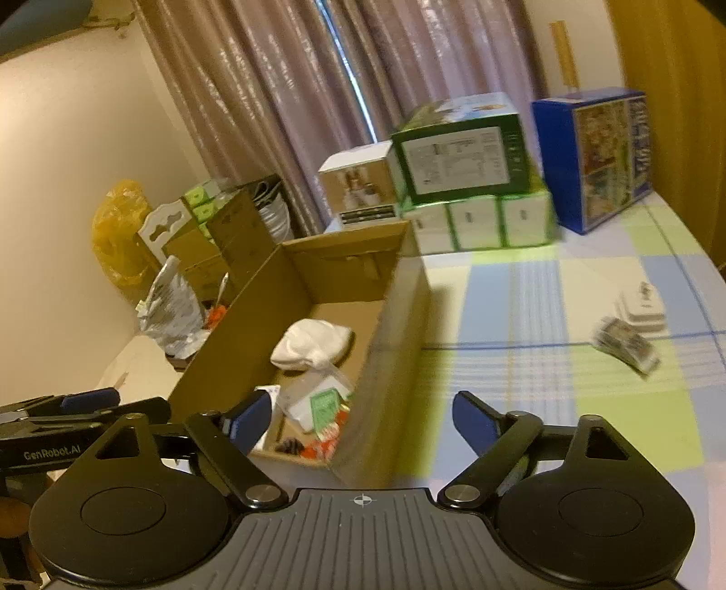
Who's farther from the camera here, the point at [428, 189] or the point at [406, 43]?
The point at [406, 43] is deeper.
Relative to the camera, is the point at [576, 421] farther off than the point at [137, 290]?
No
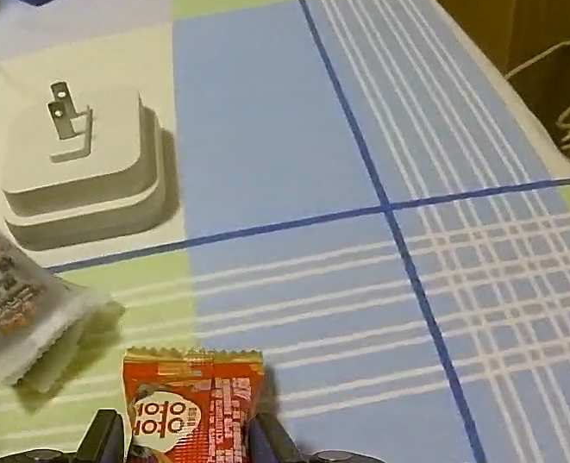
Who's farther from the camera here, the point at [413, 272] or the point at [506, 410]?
The point at [413, 272] is deeper.
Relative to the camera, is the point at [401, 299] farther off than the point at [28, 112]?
No
